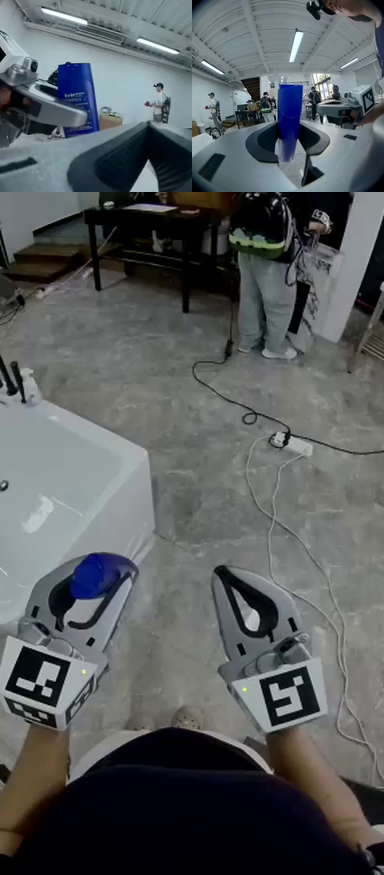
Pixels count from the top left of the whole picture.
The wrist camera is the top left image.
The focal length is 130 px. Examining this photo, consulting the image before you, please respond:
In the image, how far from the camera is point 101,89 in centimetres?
382.9

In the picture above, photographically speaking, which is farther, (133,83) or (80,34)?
(133,83)

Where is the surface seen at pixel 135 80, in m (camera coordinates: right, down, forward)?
(1.151, -0.448, 3.776)

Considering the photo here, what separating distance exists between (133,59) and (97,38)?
1287 mm

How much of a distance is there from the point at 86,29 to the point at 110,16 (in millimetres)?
944

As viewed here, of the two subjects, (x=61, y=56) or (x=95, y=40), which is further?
(x=61, y=56)

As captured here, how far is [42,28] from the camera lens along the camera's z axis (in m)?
3.50

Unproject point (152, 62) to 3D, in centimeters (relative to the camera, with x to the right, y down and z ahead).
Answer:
(172.6, -102.5, 371.2)

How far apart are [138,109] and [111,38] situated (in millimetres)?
2218

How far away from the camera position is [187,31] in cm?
196.9

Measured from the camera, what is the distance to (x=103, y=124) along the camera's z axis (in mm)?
3074

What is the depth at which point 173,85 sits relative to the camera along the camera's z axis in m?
3.70

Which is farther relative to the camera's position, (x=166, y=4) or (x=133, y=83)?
(x=133, y=83)

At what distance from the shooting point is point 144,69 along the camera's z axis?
147.34 inches

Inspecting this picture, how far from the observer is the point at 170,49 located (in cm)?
242.3

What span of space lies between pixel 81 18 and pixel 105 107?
2333 mm

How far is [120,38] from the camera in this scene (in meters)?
3.01
